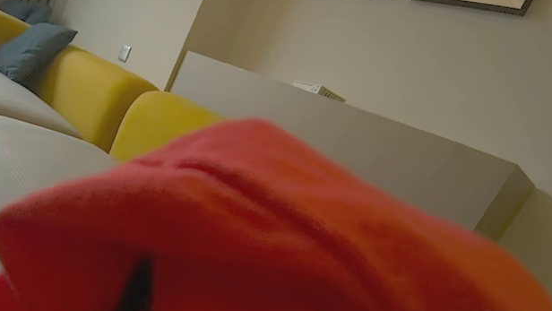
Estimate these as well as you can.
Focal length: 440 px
Prompt: 1.8 meters: is the point at <527, 209> farther than that from the camera? Answer yes or no.
Response: no

Prompt: For this image, is the camera closer to the point at <156, 21> or not, when compared with the point at <386, 66>? Answer yes or no.
Response: no

Prompt: Distance of the point at <190, 85> from the lens in m?
Response: 1.91

Prompt: What's the spatial distance between the point at <468, 87> and the point at <190, 85> in m?
Response: 1.01

